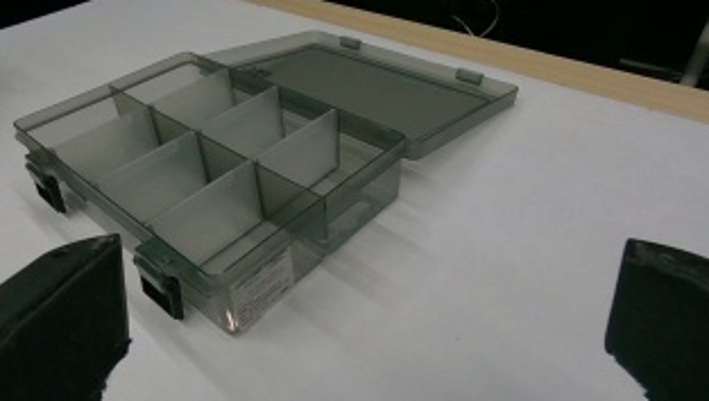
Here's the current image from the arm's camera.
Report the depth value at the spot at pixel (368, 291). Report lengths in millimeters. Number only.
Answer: 235
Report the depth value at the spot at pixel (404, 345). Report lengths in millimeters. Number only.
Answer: 212
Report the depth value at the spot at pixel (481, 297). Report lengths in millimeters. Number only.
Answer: 231
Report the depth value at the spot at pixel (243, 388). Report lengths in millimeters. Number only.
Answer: 196
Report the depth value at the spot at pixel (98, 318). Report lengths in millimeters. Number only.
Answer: 75
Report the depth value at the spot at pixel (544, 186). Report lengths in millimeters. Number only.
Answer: 291
